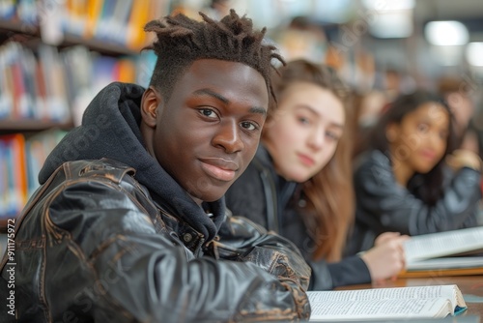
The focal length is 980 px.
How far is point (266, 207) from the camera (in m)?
1.752
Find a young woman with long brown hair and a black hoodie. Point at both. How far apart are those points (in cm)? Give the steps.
Young woman with long brown hair: pixel (312, 180), depth ≈ 195.1 cm
Black hoodie: pixel (129, 150), depth ≈ 120.1 cm
Difference in the image plane ≈ 28.3 cm
Depth difference = 195.1 - 120.1 = 75.0 cm
Total distance = √(difference in the image plane² + depth difference²) = √(28.3² + 75.0²) = 80.2 cm
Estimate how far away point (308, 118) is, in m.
1.844
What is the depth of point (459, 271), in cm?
156.3
